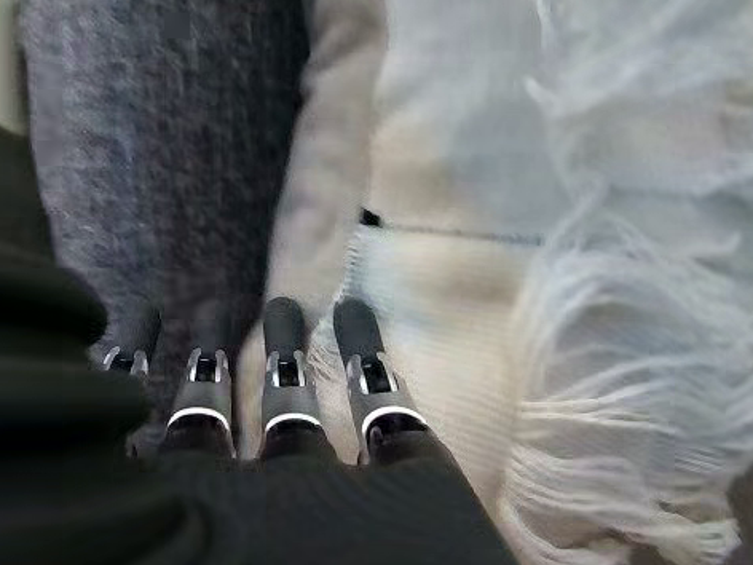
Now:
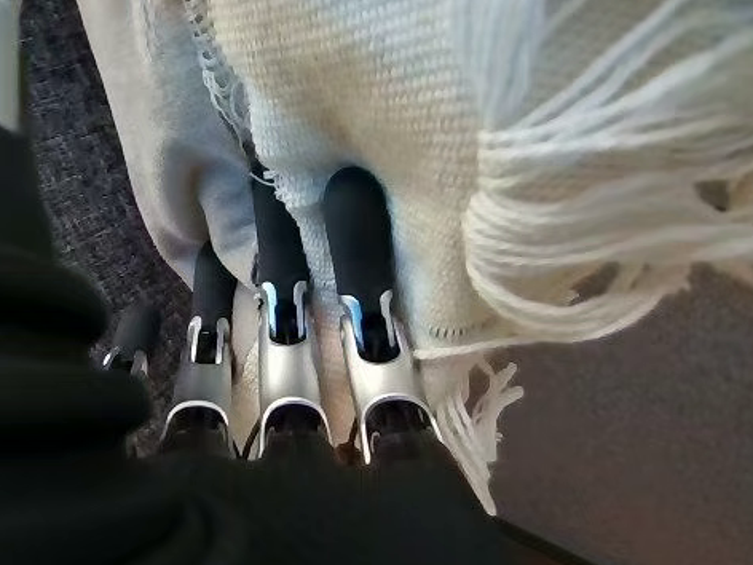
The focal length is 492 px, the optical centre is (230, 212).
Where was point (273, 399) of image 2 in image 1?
moved
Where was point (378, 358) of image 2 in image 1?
on the gripper
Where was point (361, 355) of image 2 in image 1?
moved
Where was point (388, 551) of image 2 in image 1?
on the gripper
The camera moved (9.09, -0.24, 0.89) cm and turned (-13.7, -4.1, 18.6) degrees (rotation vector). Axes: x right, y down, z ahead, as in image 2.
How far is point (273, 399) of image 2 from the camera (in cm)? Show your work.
Match in image 1: it moved, so can't triangulate
Depth by eye ≈ 9.7 cm
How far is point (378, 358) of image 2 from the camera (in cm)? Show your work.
Match in image 1: it moves with the camera, so can't triangulate
Depth by eye ≈ 10.2 cm
